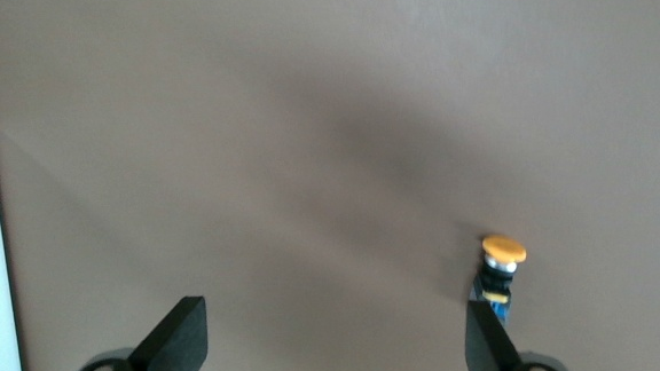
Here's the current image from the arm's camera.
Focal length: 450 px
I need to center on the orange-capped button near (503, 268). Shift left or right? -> Hmm, right.
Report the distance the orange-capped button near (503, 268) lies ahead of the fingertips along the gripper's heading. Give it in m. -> 0.220 metres along the approach axis.
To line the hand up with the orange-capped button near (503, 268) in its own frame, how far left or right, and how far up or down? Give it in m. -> Move 0.132 metres to the right and 0.072 metres down.
